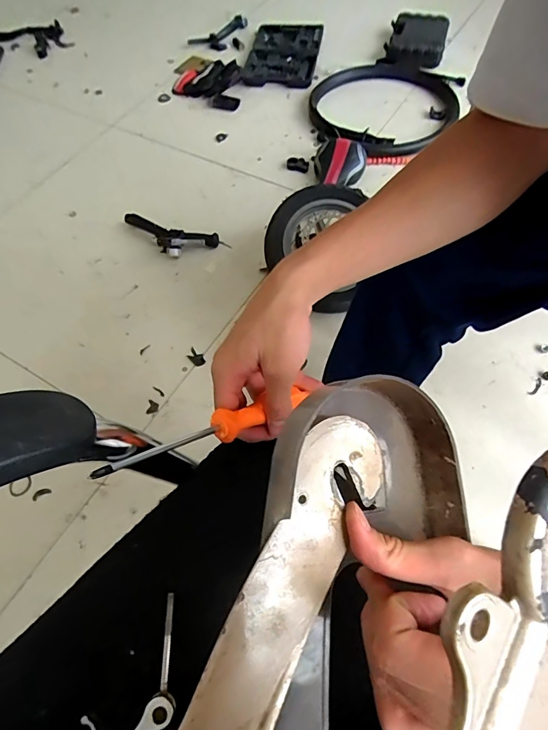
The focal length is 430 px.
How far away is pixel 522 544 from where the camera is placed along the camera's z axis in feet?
0.34

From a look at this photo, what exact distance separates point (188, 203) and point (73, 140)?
558 mm

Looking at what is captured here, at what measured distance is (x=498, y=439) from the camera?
805 mm

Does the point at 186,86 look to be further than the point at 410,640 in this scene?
Yes

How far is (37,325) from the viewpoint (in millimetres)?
1021

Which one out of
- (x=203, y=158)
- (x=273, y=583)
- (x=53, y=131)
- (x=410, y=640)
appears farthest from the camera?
(x=53, y=131)

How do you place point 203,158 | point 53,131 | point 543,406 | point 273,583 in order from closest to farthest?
point 273,583 → point 543,406 → point 203,158 → point 53,131

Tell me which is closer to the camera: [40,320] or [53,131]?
[40,320]

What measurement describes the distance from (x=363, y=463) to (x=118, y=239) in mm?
1137

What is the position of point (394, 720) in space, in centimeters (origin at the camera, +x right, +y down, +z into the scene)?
(5.7, 16.8, 19.6)

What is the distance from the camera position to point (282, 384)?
1.035 feet

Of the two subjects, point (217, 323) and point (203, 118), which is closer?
point (217, 323)

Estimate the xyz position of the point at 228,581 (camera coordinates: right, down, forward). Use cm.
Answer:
(-3.6, 16.8, 32.7)

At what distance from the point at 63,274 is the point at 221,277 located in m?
0.40

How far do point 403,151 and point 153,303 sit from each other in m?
0.82

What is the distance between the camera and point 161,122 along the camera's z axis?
143.7 cm

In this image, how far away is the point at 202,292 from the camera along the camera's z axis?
106.4 cm

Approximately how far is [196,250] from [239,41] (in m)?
0.99

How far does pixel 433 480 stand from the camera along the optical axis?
24.1 centimetres

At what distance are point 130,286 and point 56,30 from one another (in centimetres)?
141.0

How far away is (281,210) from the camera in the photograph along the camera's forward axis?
984 mm

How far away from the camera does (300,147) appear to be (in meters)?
1.31

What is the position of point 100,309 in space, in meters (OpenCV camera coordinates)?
(-0.424, -0.133, 1.049)
